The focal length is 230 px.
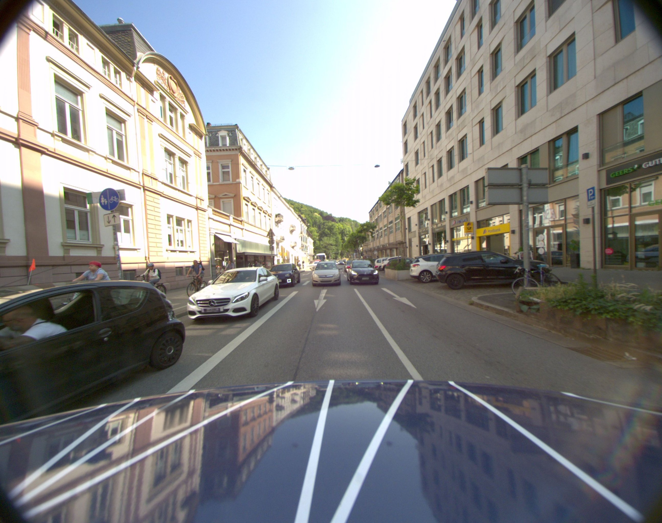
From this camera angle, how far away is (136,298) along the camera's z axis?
11.2ft

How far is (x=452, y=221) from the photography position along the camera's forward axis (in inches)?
1006

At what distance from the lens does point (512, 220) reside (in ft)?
55.9

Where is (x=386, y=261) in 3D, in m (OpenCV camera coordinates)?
(5.76, -0.31, 24.58)

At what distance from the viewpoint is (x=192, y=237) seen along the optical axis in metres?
17.1

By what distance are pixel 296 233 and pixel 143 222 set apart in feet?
168

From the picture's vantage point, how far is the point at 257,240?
99.8ft

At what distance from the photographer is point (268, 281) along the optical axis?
894 centimetres

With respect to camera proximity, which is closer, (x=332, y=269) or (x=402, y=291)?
(x=402, y=291)

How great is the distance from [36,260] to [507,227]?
83.1ft

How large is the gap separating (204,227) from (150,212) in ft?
18.1

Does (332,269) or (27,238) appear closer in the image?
(27,238)

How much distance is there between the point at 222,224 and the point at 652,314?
953 inches

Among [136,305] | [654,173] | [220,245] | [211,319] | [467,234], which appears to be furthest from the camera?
[220,245]

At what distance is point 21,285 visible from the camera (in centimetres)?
764

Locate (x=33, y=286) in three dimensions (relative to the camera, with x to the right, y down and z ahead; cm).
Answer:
(-1014, 77, 788)

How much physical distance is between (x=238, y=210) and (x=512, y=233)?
2595cm

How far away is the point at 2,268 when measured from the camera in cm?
720

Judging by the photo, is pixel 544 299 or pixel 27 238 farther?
pixel 27 238

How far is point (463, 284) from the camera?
1012cm

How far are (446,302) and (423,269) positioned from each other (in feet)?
16.7

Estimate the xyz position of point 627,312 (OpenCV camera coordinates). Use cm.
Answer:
(477, 78, 375)

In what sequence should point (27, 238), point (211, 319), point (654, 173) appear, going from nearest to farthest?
point (211, 319) → point (27, 238) → point (654, 173)
